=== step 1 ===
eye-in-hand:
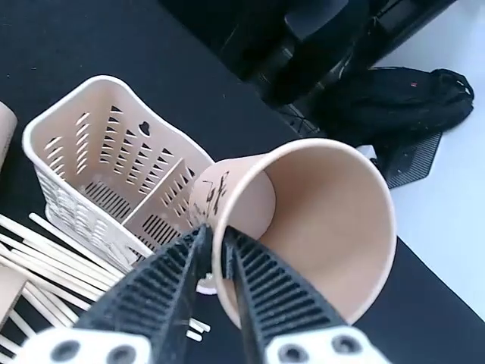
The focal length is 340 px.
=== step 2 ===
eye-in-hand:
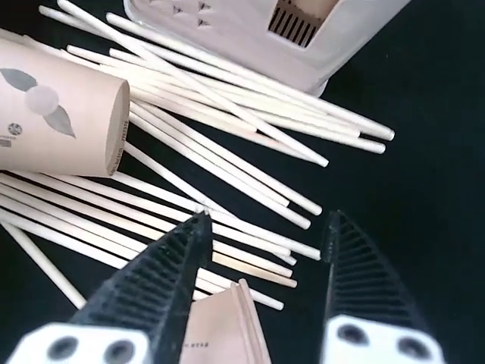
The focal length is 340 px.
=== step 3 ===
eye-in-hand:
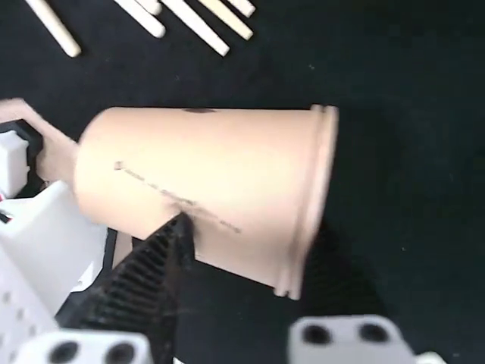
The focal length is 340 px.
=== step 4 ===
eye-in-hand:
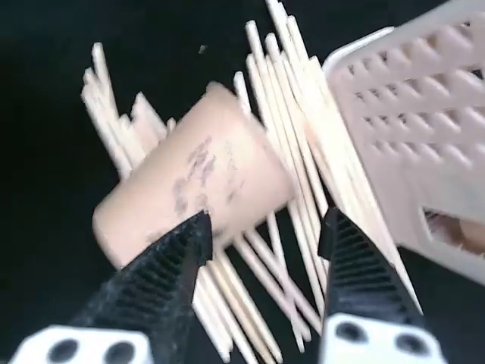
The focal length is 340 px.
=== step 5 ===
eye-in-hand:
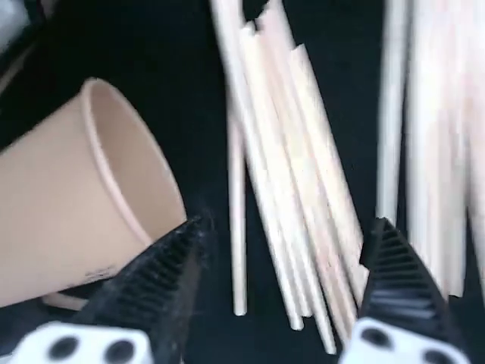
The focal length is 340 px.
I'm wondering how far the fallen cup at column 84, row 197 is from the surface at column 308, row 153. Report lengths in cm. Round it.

11cm

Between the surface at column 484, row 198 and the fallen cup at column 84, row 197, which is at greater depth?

The surface at column 484, row 198

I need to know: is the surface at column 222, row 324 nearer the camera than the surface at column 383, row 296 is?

No

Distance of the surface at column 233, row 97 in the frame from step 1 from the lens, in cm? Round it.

45cm

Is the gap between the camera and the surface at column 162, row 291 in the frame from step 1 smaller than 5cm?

No

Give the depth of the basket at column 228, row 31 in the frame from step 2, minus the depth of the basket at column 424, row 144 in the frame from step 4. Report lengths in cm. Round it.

3cm

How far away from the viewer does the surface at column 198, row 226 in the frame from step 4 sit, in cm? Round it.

13cm

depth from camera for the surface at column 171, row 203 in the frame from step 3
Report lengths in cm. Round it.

14cm

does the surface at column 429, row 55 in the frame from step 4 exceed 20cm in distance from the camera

No

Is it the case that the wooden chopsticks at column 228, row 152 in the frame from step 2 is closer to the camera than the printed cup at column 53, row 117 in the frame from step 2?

No

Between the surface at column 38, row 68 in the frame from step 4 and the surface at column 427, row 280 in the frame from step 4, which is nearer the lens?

The surface at column 38, row 68 in the frame from step 4

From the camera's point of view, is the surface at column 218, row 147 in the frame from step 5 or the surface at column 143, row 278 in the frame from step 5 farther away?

The surface at column 218, row 147 in the frame from step 5

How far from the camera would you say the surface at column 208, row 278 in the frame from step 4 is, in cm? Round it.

23cm

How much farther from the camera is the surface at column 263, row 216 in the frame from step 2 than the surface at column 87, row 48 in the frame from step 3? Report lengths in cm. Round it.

7cm

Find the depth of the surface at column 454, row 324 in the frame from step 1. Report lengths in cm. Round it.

48cm

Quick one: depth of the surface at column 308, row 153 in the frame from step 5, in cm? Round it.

18cm

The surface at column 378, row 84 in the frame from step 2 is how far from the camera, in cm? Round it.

24cm

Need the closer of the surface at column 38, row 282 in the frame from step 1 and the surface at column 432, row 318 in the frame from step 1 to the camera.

The surface at column 38, row 282 in the frame from step 1

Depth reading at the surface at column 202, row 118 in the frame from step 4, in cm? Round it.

15cm

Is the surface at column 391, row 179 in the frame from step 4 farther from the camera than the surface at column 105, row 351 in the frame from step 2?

Yes

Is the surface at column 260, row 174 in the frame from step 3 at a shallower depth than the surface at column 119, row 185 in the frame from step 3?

Yes

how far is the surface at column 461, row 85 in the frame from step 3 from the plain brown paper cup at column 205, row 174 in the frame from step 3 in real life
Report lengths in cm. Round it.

11cm

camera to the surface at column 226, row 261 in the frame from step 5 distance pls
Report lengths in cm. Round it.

19cm

